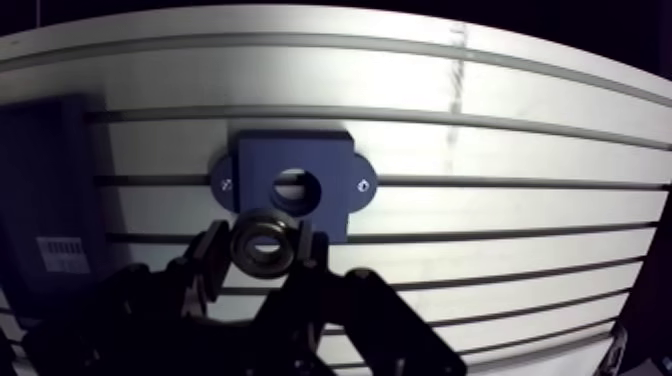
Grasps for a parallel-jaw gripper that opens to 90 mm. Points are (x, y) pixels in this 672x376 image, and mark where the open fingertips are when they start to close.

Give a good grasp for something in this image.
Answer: [[65, 185], [114, 159]]

